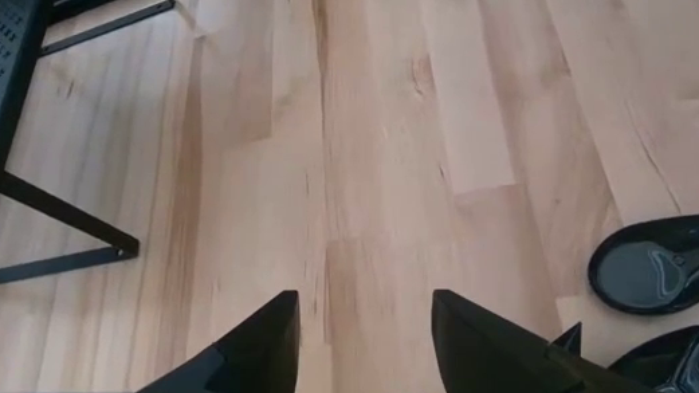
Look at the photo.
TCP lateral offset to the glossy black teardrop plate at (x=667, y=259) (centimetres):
right by 17
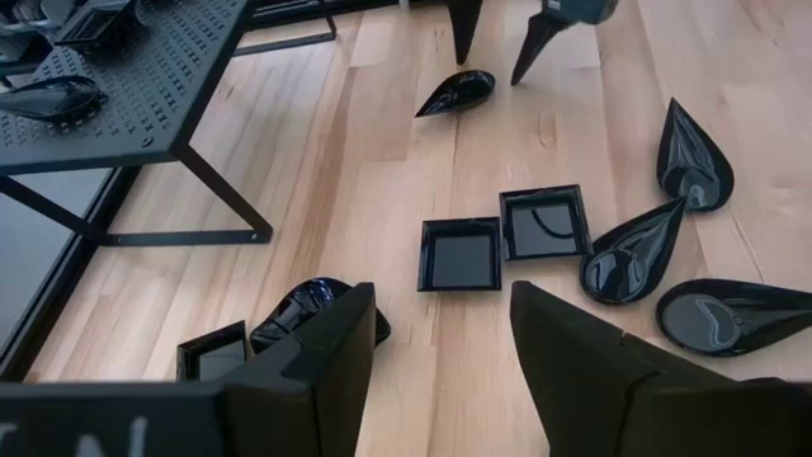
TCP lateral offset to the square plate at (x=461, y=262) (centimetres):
right by 3
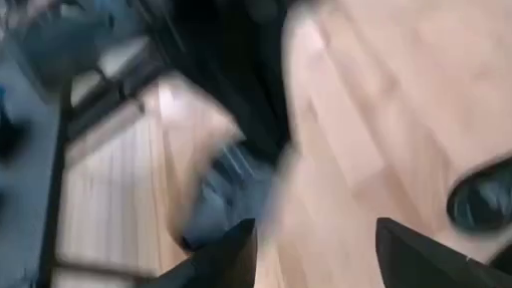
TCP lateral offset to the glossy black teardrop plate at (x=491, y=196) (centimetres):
right by 15
